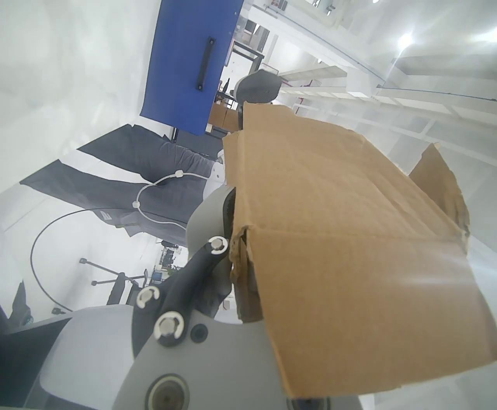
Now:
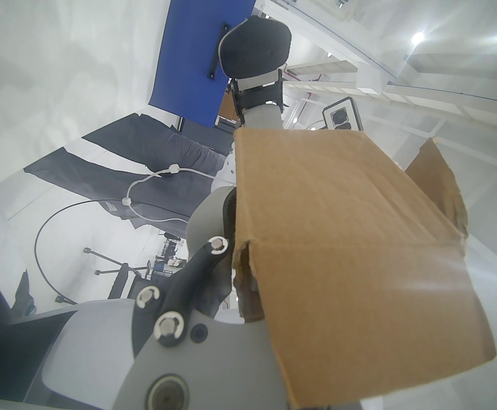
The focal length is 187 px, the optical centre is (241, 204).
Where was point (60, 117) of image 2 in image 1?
[55, 131]
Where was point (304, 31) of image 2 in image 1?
[294, 38]
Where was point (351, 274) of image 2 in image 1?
moved
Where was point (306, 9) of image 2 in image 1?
[294, 17]
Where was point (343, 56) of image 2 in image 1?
[332, 61]
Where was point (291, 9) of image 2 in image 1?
[280, 17]
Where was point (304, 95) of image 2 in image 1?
[297, 101]
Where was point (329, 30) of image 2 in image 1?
[317, 36]
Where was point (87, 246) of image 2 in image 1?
[83, 257]
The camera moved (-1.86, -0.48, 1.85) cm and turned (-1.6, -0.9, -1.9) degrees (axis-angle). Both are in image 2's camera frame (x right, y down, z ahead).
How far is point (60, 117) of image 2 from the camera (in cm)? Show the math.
Same point in image 1: (55, 131)
Lens distortion: too large to triangulate
Depth by eye ≈ 20.3 cm
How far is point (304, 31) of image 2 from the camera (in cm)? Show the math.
Same point in image 1: (294, 38)
Lens distortion: too large to triangulate
Depth by eye ≈ 454.1 cm
